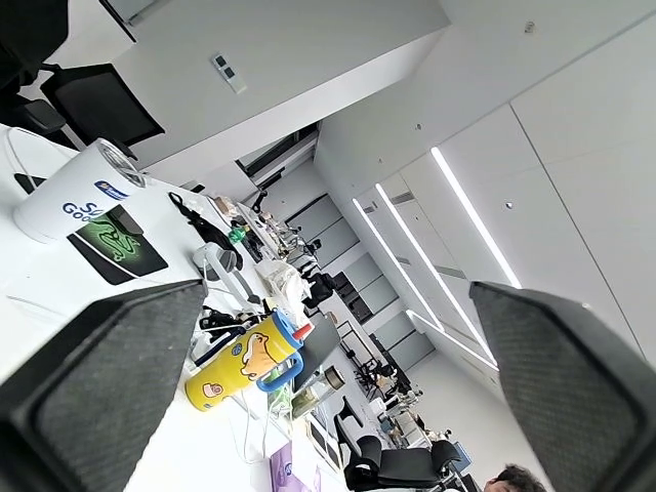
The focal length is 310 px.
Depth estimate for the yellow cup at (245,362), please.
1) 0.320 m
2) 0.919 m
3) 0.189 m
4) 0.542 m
4
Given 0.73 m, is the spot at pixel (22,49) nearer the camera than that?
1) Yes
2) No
2
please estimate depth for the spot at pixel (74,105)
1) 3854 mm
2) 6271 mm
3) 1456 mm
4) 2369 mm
3
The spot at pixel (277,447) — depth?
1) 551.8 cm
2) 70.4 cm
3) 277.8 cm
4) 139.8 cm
2
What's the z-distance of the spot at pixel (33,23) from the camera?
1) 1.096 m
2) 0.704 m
1
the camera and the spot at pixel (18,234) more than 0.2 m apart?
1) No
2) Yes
2
